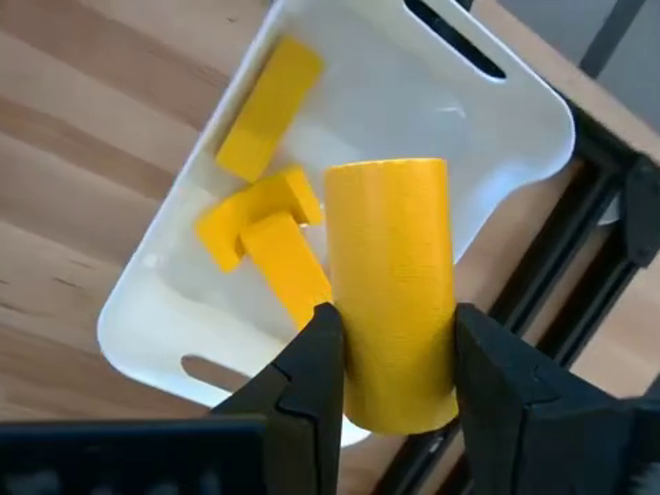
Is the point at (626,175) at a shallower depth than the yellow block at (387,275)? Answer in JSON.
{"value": false}

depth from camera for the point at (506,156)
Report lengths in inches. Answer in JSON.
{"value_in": 9.3}

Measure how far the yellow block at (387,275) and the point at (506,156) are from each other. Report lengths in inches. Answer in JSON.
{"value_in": 7.0}

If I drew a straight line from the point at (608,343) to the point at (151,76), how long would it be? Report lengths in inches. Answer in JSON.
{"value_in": 14.7}

